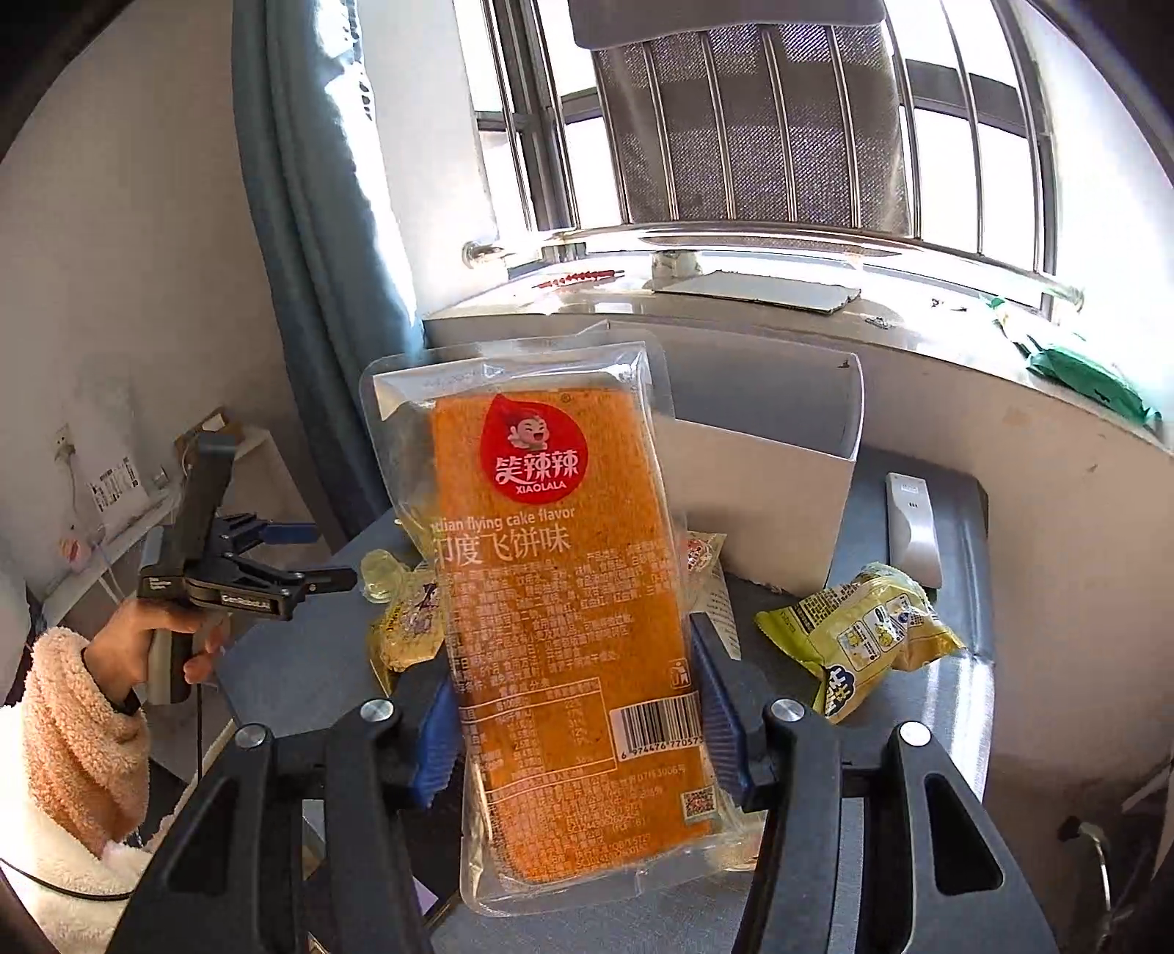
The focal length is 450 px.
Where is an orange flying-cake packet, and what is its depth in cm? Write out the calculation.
Pixel: (556, 564)
Edge pixels: (448, 647), (678, 609)
Apparent span = √((678 − 448)² + (647 − 609)²) = 233 px
Actual span ≈ 5.2 cm
Depth = focal length × actual span ÷ apparent span = 450 × 5.2 ÷ 233 = 10.0 cm
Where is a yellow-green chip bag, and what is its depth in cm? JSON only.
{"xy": [866, 627], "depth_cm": 20.3}
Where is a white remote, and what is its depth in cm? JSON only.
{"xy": [915, 555], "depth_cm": 26.9}
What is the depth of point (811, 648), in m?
0.228
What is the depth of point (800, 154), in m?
0.566
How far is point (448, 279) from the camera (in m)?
0.811
